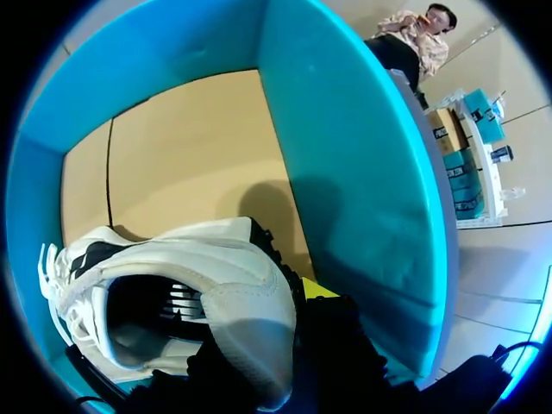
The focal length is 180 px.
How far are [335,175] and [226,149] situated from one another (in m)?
0.117

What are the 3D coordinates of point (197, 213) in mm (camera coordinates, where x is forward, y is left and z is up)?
(153, 84, -1)

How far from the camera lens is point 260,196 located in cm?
16.7

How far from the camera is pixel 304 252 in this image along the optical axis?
17.1cm

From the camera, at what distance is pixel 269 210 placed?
0.167 metres

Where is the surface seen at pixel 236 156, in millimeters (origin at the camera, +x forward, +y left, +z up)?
(165, 50, 54)

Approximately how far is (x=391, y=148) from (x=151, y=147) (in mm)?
210

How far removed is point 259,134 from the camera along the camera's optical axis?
0.561ft

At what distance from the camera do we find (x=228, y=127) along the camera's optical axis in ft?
0.541

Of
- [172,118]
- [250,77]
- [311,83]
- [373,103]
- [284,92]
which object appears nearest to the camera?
[373,103]

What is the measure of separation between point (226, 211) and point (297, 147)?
0.277 feet

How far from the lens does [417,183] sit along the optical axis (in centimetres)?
4.6

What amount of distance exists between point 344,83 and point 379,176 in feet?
0.141

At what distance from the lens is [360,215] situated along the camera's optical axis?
0.081 metres

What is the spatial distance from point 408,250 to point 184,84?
0.262m

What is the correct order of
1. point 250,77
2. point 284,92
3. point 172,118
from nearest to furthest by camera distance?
point 284,92, point 172,118, point 250,77

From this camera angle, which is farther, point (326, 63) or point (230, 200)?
point (230, 200)

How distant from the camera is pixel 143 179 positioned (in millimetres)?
142

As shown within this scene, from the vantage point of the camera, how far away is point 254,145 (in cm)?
16.9

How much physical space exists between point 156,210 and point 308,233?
0.150m

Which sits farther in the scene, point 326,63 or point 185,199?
point 185,199

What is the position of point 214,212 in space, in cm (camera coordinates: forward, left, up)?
(15.7, 6.8, 0.0)
